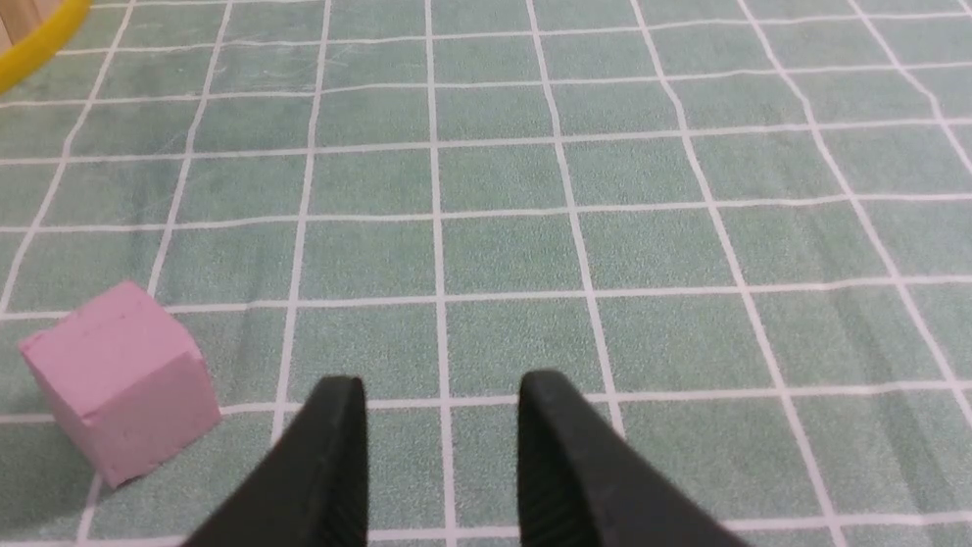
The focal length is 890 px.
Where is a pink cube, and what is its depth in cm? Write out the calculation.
Location: (116, 364)
Edge pixels: (82, 307), (170, 457)
Span in the image = √((170 - 82)² + (457 - 307)²) = 174 px
Actual span ≈ 4.9 cm
Depth = focal length · actual span / span in the image = 890 · 4.9 / 174 = 25.1 cm
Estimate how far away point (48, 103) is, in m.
0.393
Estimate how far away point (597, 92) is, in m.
0.381
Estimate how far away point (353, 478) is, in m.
0.100
